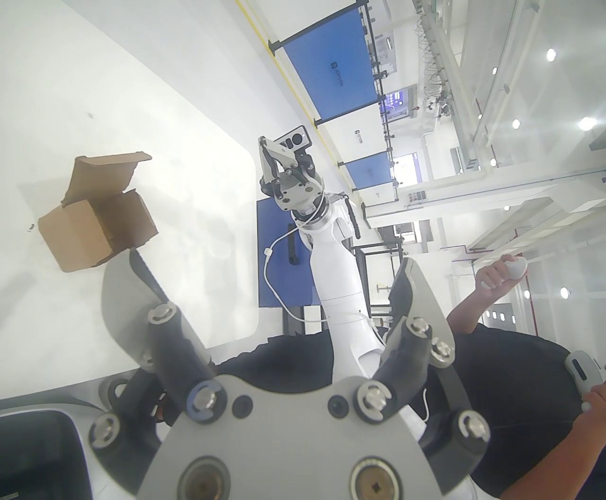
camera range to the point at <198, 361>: 7.0 centimeters.
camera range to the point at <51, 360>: 27.0 centimeters.
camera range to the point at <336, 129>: 399.3 centimeters.
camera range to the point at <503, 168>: 484.3 centimeters.
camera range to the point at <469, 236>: 649.9 centimeters.
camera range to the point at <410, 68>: 488.0 centimeters.
